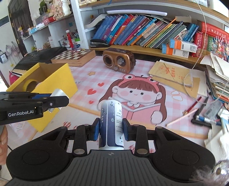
- Quick one: depth of the surface at 44,30 in centimetres? A rough figure will do.
= 94
- Farther one, the yellow tape roll @ 30,85 or the yellow box @ 61,80?
= yellow tape roll
- So how far away from us is the surface at 153,45 in this picture in centimetres? A rough figure will do.
= 50
- Distance, the blue-and-white cylindrical bottle @ 111,123 to the yellow box @ 61,80 in centimetres? A rough figure will do.
= 26
